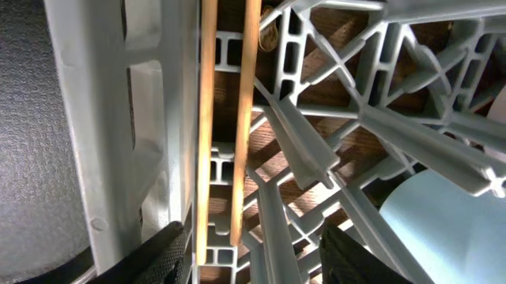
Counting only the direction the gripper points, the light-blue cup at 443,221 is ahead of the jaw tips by 0.024 m.
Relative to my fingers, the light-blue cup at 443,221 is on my right.
